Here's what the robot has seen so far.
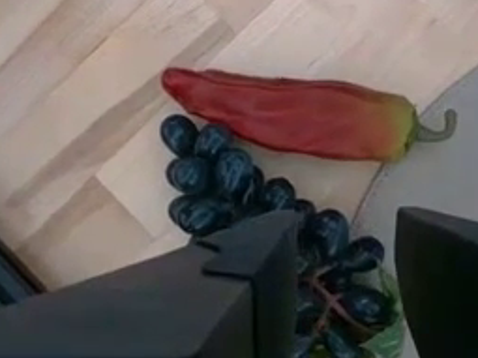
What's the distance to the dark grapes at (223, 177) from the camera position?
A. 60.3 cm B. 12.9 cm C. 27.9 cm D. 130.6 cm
C
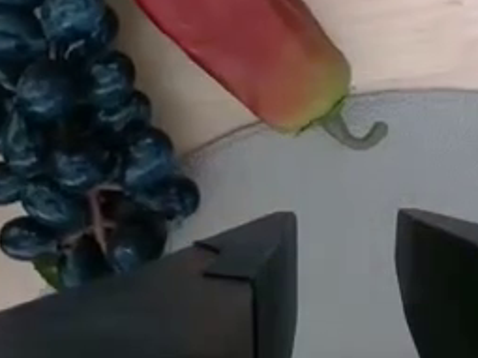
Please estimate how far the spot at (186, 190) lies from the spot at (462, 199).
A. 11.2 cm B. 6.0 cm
A
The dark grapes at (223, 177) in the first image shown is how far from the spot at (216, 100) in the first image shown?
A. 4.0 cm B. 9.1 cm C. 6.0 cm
A
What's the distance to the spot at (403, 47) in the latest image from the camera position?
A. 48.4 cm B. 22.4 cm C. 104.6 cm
B
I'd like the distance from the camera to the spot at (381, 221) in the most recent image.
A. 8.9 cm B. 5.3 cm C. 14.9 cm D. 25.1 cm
D
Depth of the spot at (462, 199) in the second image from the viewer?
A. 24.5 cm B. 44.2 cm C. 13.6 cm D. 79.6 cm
A
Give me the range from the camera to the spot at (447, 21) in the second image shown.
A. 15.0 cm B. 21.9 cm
B
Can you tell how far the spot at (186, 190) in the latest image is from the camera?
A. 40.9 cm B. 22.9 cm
B
